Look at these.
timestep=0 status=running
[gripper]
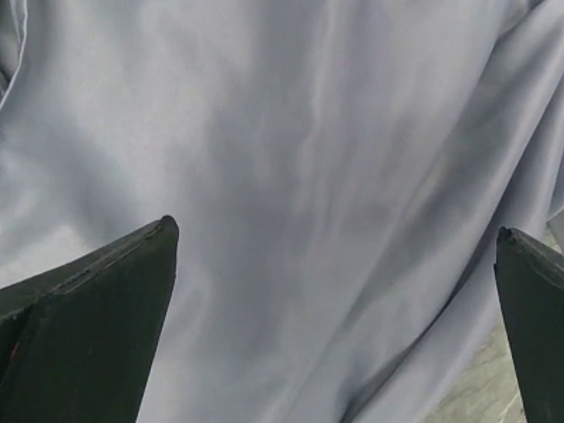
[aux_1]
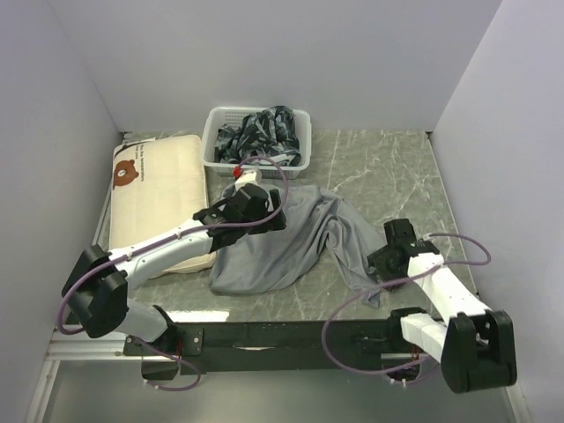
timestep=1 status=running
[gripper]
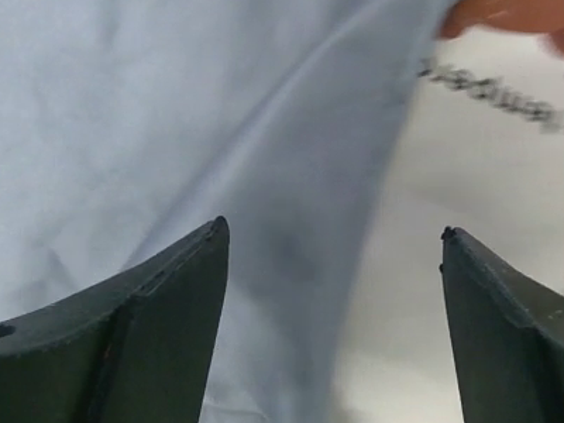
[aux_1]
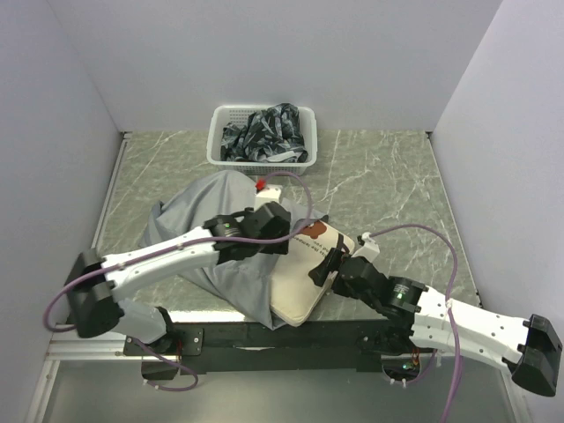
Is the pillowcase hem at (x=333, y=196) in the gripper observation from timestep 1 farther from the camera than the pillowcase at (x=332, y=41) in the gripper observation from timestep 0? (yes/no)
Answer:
No.
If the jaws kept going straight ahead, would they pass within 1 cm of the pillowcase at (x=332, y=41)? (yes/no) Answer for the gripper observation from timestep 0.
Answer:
No.
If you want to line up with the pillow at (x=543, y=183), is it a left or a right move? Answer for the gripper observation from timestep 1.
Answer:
Right.
